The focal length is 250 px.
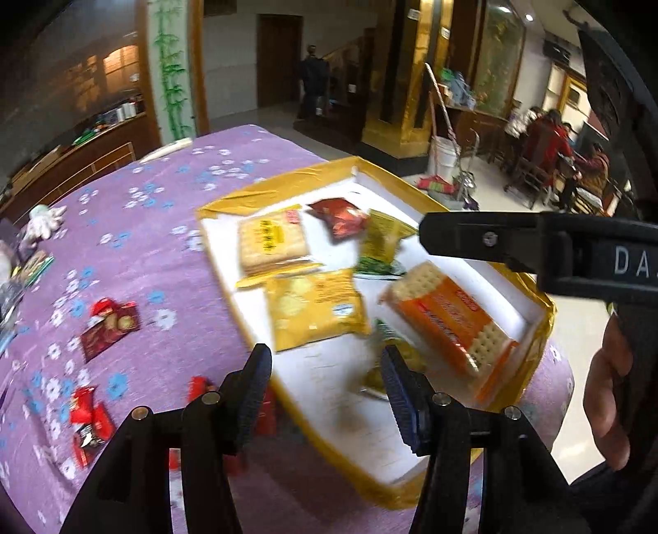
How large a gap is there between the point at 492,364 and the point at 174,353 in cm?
26.0

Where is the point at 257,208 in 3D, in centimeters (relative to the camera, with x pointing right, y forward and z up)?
(-8.1, 28.9, 9.1)

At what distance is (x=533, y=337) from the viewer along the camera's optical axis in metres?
0.171

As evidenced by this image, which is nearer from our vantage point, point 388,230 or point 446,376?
point 446,376

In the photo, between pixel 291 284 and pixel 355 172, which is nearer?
pixel 291 284

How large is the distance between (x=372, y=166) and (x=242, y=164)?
24.9 cm

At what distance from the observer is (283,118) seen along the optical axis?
3.230 metres

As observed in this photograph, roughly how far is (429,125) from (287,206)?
215.2 cm

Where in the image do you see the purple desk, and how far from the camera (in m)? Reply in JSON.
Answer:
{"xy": [164, 247], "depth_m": 0.264}

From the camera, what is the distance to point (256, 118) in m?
3.283

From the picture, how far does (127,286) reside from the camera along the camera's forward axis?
0.222 m

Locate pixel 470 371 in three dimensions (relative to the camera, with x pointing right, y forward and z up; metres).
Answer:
(0.108, 0.158, -0.065)

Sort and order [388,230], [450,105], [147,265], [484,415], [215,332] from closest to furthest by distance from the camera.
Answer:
[484,415] → [215,332] → [388,230] → [147,265] → [450,105]

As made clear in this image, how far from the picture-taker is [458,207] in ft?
5.762

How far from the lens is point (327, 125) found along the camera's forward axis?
2.544 m

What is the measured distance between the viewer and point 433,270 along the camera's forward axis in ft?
0.710

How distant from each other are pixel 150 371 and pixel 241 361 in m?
0.086

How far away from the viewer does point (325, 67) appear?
2.136 metres
